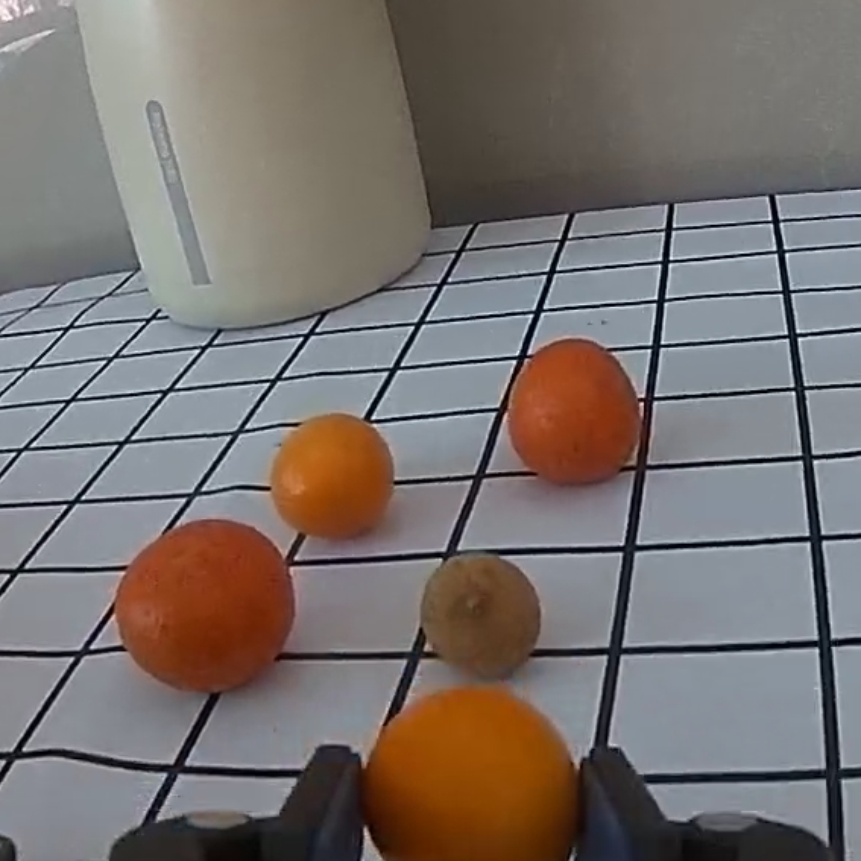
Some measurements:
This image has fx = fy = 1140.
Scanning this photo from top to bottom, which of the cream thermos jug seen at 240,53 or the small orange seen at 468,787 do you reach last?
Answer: the small orange
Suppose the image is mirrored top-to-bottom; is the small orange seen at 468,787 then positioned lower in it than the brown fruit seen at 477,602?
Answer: no
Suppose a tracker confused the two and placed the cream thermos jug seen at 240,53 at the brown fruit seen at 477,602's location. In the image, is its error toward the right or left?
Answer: right
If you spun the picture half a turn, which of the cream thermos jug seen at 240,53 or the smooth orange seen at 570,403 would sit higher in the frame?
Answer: the smooth orange
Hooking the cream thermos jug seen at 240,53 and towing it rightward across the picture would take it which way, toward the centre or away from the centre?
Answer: toward the centre
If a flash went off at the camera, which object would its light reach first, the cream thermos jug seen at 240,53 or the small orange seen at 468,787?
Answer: the small orange
